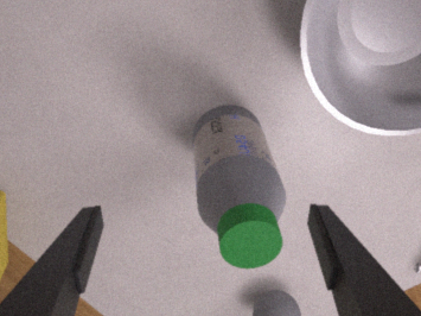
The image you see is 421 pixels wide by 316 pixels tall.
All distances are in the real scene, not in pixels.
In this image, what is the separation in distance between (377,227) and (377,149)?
7.5 centimetres

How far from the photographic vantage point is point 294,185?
0.318 m

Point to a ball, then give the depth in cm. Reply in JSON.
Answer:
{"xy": [277, 315], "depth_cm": 34.4}

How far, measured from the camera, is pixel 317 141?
0.981ft

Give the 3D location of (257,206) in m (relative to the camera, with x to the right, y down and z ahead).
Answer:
(0.023, 0.023, 0.205)

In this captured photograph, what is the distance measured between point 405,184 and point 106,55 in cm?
23.6

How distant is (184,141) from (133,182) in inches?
1.92

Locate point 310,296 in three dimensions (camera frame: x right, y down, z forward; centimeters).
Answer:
(8.8, 12.2, 38.3)

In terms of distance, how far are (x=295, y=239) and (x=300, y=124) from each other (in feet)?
0.343

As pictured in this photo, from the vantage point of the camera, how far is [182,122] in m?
0.284

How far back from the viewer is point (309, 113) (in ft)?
0.941

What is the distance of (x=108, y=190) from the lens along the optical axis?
30.8 centimetres

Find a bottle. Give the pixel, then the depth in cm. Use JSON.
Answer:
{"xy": [238, 185], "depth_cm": 21.2}

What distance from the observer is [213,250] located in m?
0.346

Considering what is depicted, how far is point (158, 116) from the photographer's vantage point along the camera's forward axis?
0.280 meters

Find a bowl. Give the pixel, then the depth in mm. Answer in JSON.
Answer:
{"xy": [411, 21], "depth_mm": 255}

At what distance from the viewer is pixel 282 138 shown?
29.6cm
